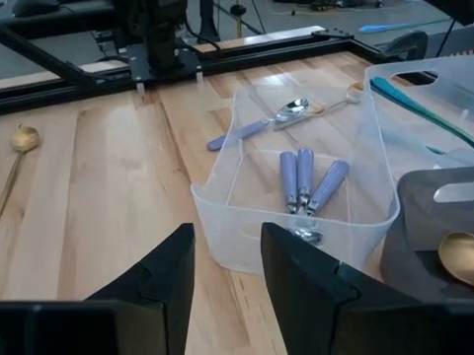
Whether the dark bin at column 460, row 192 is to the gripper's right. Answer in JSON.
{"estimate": true}
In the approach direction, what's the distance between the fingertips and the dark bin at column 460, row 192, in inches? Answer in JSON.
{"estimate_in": 4.8}
